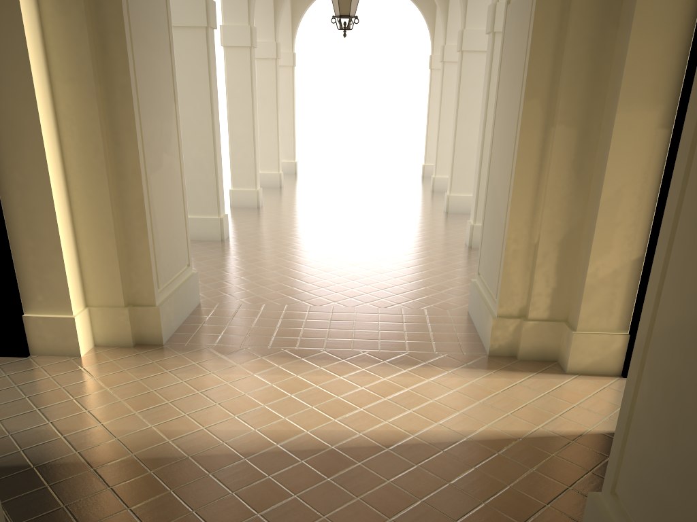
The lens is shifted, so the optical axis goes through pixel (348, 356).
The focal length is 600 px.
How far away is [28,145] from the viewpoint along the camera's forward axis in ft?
17.6

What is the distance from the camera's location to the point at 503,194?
20.1 feet

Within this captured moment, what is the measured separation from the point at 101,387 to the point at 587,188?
4.89m

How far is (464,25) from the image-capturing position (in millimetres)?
13130

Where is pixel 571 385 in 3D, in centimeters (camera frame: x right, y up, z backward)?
(214, -28, -573)

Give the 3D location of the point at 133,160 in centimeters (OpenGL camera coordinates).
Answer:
(-208, 190, -576)

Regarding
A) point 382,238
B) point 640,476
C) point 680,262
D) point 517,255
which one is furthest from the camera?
point 382,238

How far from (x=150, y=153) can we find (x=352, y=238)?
19.7ft

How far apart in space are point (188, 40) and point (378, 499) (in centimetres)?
913

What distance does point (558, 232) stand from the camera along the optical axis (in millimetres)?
5773

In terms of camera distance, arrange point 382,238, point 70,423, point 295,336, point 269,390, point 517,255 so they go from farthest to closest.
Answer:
point 382,238 → point 295,336 → point 517,255 → point 269,390 → point 70,423

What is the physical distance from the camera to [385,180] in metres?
20.5

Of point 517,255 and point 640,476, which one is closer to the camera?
point 640,476

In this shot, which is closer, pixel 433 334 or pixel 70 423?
pixel 70 423

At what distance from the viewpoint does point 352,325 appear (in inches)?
281

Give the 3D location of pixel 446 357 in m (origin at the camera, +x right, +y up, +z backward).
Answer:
(1.03, -0.02, -6.28)

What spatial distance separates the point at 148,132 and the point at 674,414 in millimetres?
5406

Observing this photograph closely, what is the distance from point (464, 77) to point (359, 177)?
26.7 feet

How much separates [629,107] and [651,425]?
11.3ft

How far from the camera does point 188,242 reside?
7.41 meters

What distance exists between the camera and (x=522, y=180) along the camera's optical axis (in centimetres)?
569

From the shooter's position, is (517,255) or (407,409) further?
(517,255)

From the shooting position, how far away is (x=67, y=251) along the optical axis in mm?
5820
